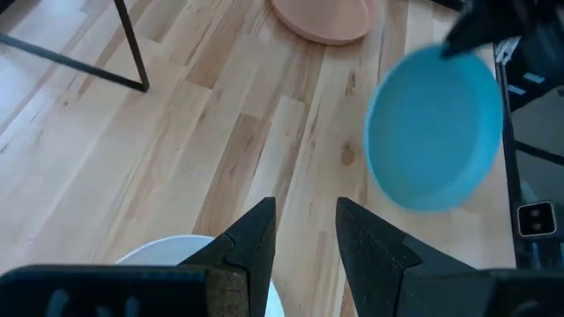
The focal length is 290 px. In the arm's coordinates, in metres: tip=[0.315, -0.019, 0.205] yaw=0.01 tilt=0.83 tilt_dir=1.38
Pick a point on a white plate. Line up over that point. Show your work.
White plate: at (165, 251)
Going straight down, the gripper lands at: (251, 268)
Gap right in the image: about -0.087 m
Gap up in the image: about 0.014 m
Image right, in the arm's axes = (cos(yaw), sin(yaw)) = (cos(0.01), sin(0.01)) = (1.000, 0.010)
Image up, in the arm's axes = (-sin(yaw), cos(yaw)) = (-0.010, 1.000)
Move = gap right * image right + gap up * image up = -0.087 * (1.000, 0.010) + 0.014 * (-0.010, 1.000) = (-0.087, 0.013) m
Target = tip + move = (0.315, -0.019) + (-0.087, 0.013) = (0.228, -0.006) m
Distance to move = sqrt((-0.087)^2 + 0.013^2) = 0.088 m
Lined up to begin with (within 0.02 m)? 0.088 >= 0.02, so no
